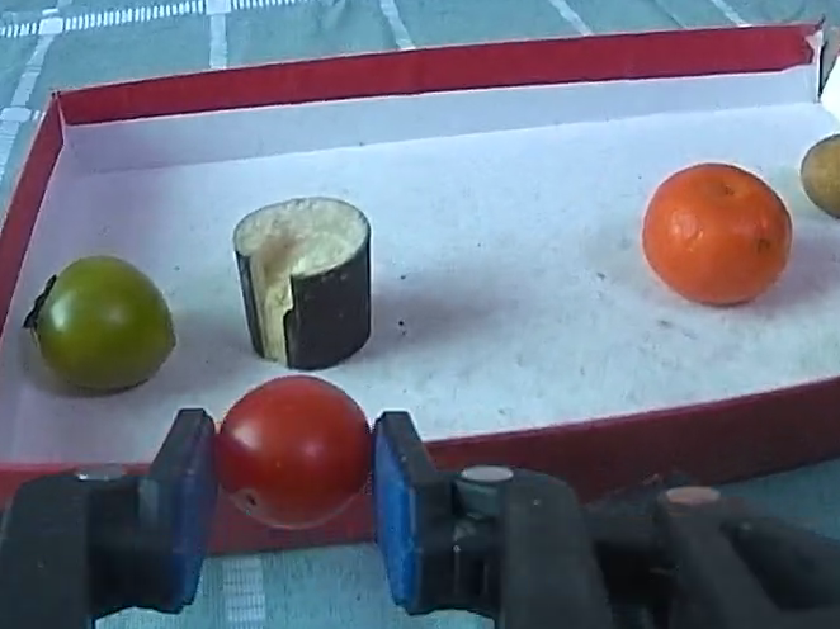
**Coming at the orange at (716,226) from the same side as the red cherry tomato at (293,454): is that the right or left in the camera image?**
Left.

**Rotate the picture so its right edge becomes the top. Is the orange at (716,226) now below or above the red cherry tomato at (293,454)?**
Above.

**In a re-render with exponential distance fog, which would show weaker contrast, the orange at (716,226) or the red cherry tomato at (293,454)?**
The orange.

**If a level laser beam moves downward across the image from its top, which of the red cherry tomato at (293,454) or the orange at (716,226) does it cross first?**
The orange.

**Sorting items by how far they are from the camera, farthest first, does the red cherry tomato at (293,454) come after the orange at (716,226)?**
Yes.

